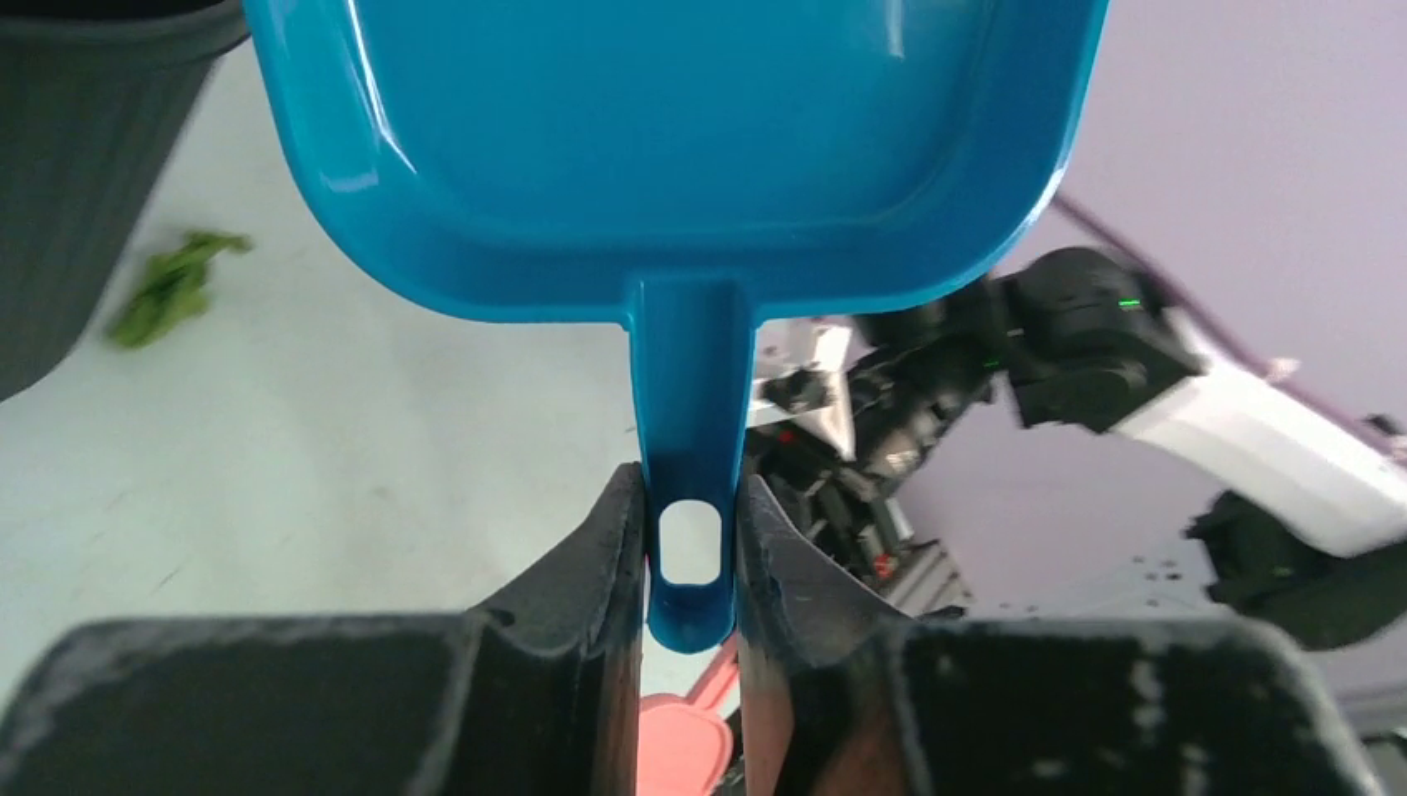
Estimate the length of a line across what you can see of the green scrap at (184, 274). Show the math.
Physical span ≈ 9.3 cm
Edge pixels: (128, 349), (217, 230)
Span in the image = √((217 - 128)² + (349 - 230)²) = 149 px
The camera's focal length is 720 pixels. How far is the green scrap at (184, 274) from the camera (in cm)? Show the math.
Distance from the camera = focal length × physical span / span in the image = 720 × 9.3 / 149 = 44.9 cm
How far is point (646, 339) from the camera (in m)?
0.119
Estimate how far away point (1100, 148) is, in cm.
74.1
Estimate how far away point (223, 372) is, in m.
0.428
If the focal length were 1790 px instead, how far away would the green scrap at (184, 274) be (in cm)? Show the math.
Distance from the camera = focal length × physical span / span in the image = 1790 × 9.3 / 149 = 111.7 cm
